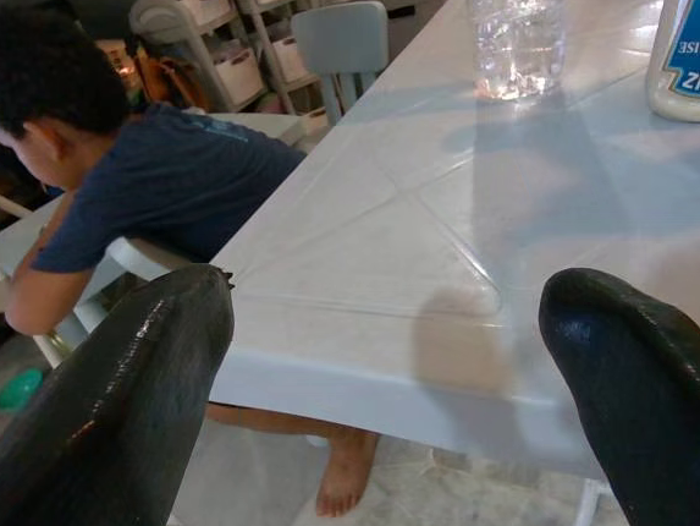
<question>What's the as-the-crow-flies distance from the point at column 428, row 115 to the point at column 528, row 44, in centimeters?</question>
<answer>Around 8.2 centimeters, point to point.</answer>
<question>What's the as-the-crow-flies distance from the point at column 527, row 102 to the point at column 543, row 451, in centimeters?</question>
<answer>Around 25.7 centimeters, point to point.</answer>
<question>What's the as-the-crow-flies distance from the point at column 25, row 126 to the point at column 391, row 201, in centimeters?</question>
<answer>Around 60.2 centimeters, point to point.</answer>
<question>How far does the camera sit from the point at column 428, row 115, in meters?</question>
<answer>About 0.372 meters.</answer>
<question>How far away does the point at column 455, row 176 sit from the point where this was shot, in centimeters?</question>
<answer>I'd estimate 28.6 centimeters.</answer>
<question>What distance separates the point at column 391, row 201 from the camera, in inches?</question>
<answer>11.2 inches from the camera.</answer>
